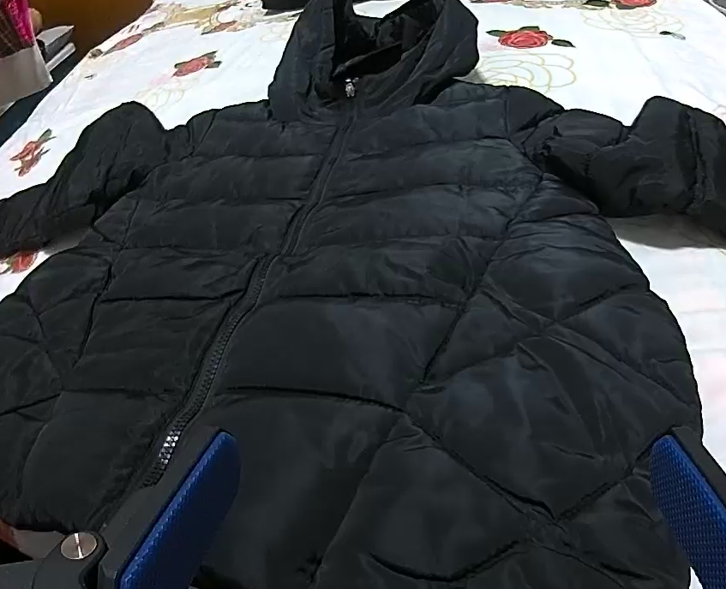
Estimate, in the real 3D scene, the distance from the spot at column 2, row 393 to the spot at column 216, row 547.
206 millimetres

From where this photo was taken, how far away is the spot at column 132, row 217?
472 millimetres

The spot at column 525, row 471 — depth?
191 millimetres

Determine whether the spot at column 580, row 460 is located at a distance greater than 100 millimetres from the camera. Reply YES or NO.
YES

what's the real distance the spot at column 51, row 145 to the spot at column 525, row 471
907 millimetres

Which one's nearer, the spot at column 216, row 547 or the spot at column 2, row 393?
The spot at column 216, row 547

Need the closer of the spot at column 51, row 145 and the spot at column 213, row 190 to the camera.
The spot at column 213, row 190

